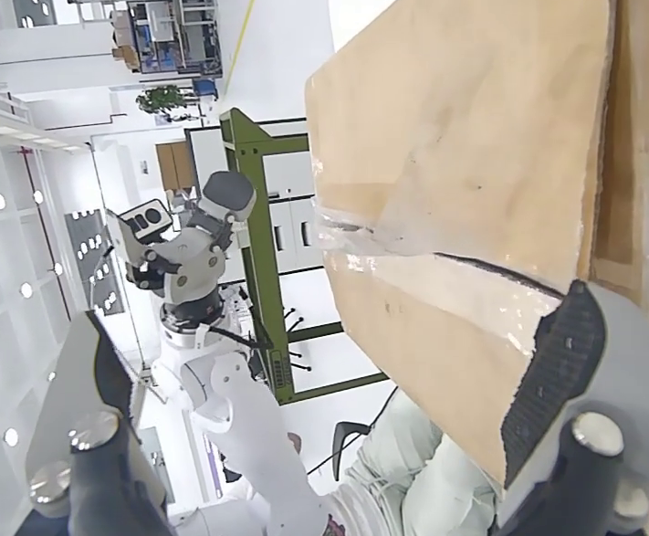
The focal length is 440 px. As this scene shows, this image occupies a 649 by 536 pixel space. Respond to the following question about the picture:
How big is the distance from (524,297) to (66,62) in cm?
725.3

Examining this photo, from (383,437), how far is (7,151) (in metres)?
7.972

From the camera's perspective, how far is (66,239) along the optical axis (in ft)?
23.243

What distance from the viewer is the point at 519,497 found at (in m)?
0.071

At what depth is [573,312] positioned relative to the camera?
90 mm

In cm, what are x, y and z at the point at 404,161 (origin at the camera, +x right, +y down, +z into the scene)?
(4.0, -5.5, 22.8)

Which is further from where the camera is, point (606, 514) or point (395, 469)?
point (395, 469)

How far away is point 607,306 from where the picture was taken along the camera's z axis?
86 millimetres

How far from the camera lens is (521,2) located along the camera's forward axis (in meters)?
0.131

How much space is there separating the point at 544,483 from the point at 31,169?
8.572 metres

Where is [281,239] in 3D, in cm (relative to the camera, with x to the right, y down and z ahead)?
(-22.0, -13.1, 209.1)

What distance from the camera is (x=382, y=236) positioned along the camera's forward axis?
276 mm

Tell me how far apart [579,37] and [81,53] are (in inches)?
283.60

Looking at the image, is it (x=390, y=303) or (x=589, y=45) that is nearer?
(x=589, y=45)

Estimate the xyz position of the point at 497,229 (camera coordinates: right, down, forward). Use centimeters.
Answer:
(6.3, -1.4, 16.0)

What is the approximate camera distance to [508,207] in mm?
151

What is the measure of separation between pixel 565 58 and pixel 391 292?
19.1 centimetres

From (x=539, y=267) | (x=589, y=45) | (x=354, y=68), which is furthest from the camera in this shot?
(x=354, y=68)

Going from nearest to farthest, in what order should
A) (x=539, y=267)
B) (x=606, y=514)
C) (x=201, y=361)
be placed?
(x=606, y=514) < (x=539, y=267) < (x=201, y=361)

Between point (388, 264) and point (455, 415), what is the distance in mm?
102

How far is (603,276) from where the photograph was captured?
0.403 feet

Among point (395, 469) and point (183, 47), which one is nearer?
point (395, 469)

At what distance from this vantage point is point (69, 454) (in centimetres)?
7.9
